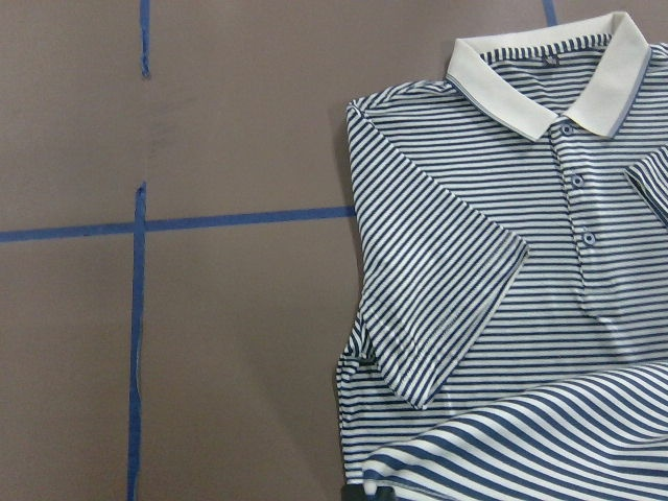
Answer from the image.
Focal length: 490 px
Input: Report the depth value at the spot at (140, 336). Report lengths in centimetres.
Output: roughly 40.5cm
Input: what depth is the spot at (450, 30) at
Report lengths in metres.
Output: roughly 0.468m
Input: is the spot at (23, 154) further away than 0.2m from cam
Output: yes
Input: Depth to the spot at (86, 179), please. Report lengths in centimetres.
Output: roughly 43.7cm
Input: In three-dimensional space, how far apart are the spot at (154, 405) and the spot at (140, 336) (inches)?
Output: roughly 2.3in
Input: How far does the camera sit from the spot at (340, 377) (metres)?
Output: roughly 0.396m
